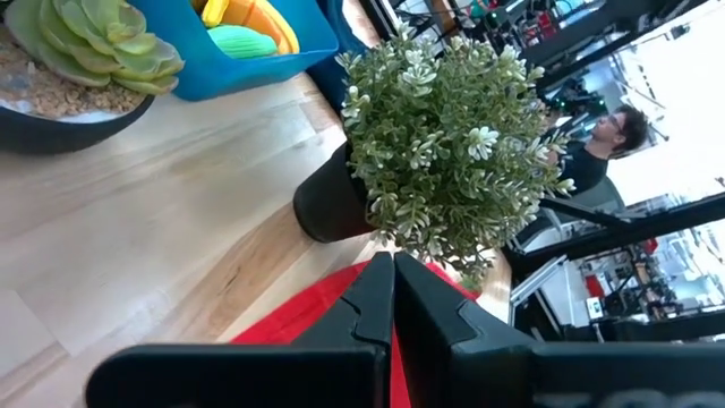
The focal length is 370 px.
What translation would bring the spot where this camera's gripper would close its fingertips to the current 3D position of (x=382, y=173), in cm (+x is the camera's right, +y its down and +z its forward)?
(0.1, -4.0, 12.4)

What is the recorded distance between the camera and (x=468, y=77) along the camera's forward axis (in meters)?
0.234

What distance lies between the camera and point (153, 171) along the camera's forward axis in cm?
24.5

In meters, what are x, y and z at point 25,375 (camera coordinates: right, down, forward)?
(-0.150, 0.074, 0.161)

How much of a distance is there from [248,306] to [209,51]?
0.591ft

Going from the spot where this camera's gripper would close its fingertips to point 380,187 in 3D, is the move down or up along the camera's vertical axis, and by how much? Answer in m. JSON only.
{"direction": "up", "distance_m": 0.032}

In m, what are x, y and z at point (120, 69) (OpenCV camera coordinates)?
(-0.116, -0.065, 0.172)

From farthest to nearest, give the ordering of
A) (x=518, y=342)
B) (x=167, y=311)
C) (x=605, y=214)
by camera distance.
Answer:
(x=605, y=214) → (x=167, y=311) → (x=518, y=342)

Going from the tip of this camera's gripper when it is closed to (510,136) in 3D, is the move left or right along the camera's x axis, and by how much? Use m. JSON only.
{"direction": "right", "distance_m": 0.085}

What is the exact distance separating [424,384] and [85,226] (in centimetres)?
21.1

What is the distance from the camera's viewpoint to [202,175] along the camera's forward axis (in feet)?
0.899

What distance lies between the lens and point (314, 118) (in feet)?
1.397

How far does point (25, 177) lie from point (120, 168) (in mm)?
47

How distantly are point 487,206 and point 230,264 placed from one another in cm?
18.5

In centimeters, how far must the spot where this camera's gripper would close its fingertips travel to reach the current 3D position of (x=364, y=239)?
29.8

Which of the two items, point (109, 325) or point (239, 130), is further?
point (239, 130)

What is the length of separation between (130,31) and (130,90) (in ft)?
0.094

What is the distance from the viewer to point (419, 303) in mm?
75

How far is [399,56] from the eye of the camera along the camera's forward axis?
0.834 ft

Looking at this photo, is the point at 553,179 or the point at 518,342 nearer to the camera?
the point at 518,342

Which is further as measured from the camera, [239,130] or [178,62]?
[239,130]

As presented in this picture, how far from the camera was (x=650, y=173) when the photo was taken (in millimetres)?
3595

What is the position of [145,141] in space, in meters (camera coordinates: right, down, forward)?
(-0.150, -0.045, 0.249)

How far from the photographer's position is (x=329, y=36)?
15.49 inches

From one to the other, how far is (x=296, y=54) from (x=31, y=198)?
0.711ft

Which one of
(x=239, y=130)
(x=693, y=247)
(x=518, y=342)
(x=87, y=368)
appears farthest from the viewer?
(x=693, y=247)

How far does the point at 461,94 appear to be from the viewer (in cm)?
24.2
